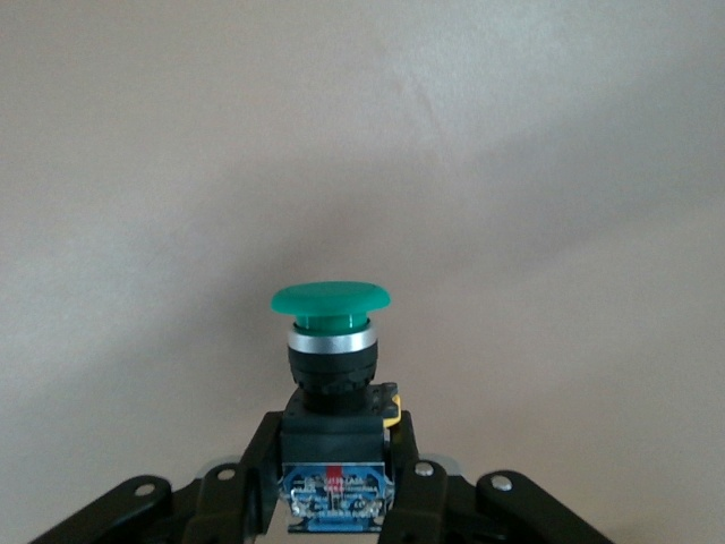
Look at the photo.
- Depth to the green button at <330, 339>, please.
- 0.136 meters from the camera.
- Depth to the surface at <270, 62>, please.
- 0.249 meters from the camera.
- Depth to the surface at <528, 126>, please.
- 0.258 meters from the camera.
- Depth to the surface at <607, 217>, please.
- 0.272 meters from the camera.
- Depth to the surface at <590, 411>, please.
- 0.312 meters from the camera.
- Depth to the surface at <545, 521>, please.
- 0.093 meters from the camera.
